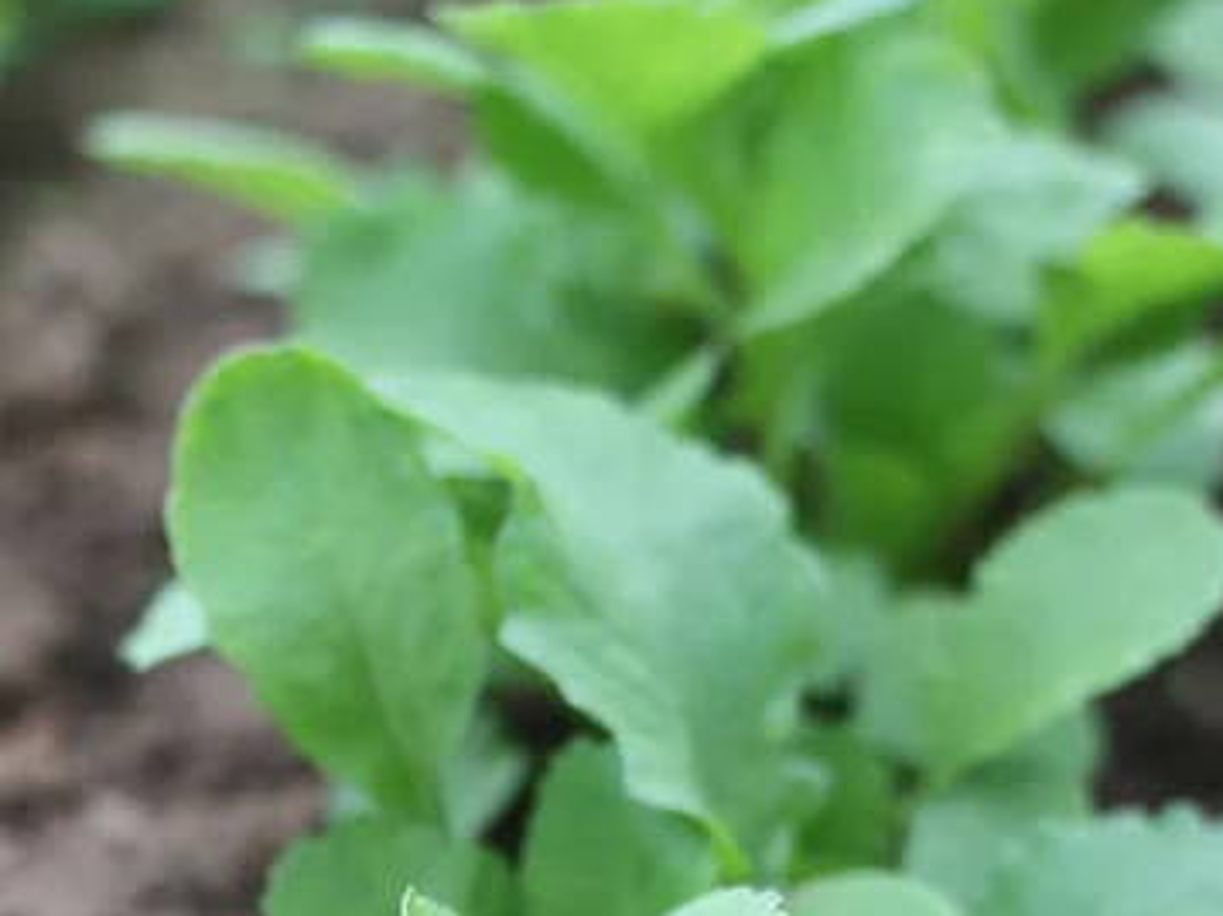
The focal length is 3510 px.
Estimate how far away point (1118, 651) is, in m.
0.340
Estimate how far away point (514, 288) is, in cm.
38.6
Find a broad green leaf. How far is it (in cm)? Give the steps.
Position in the image: (647, 593)
Edge pixels: (493, 381), (787, 801)
Size in the image = sqrt((787 - 493)**2 + (801 - 381)**2) = 513 px
Real size ~ 4.7 cm
Depth = focal length * real size / size in the image = 3510 * 4.7 / 513 = 32.2 cm
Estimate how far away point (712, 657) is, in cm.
32.4
